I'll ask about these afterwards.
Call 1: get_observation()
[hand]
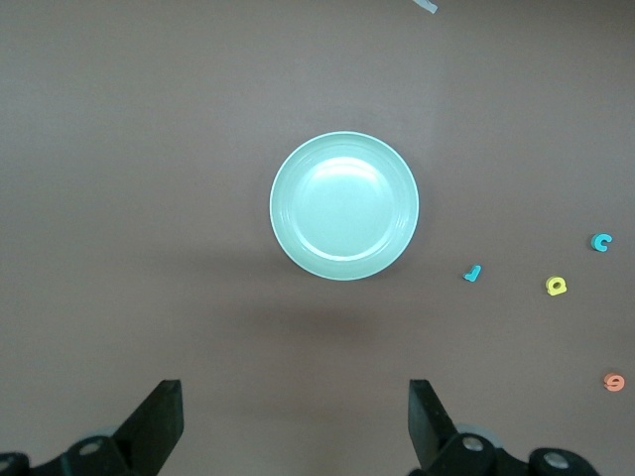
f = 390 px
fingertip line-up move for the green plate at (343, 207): right: 1.6 in / up: 3.0 in
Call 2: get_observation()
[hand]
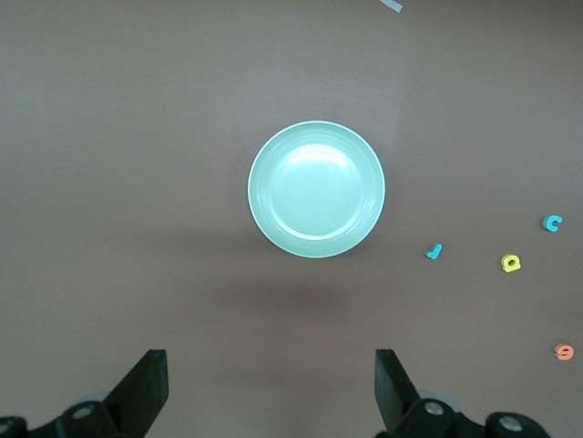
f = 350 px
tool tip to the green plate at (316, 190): 15.1 in
